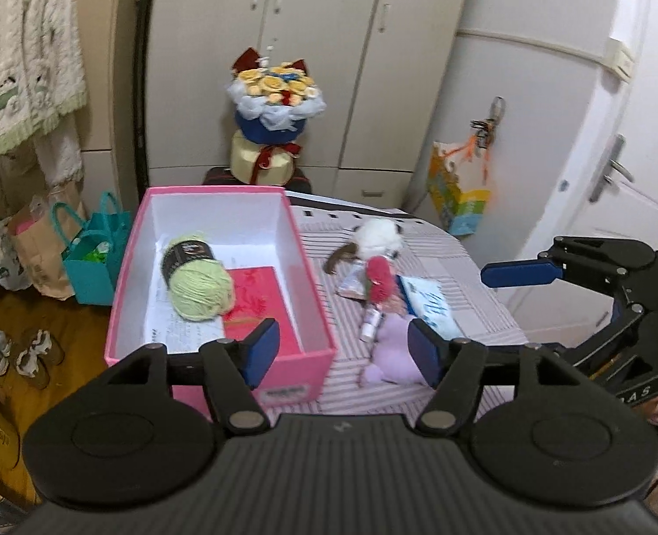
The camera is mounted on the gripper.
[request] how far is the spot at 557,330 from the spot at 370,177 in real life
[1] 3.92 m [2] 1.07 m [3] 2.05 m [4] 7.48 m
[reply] 2
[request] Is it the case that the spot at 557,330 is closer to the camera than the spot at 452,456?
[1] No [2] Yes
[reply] 1
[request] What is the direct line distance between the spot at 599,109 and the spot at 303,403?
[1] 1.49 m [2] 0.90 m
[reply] 2
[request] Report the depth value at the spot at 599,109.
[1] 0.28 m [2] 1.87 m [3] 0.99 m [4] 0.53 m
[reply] 4
